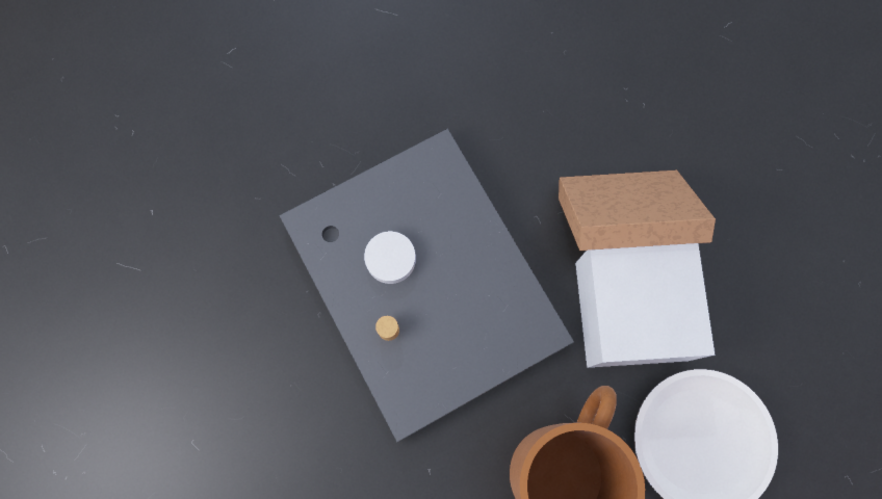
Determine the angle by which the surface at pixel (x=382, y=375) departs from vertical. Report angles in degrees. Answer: 90
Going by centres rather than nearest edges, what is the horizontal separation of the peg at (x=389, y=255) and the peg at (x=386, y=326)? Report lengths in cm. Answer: 5
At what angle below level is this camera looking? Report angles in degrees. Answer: 77
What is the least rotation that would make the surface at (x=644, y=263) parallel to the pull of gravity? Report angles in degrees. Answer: 90
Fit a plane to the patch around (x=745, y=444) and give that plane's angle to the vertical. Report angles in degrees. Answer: 88
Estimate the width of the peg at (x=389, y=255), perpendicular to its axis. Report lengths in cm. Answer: 4
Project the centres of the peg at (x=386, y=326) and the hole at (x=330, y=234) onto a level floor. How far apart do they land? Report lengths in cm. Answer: 8
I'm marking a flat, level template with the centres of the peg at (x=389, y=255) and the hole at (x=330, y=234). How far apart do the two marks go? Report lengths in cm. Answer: 5
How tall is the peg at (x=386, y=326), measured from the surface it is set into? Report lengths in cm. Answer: 2
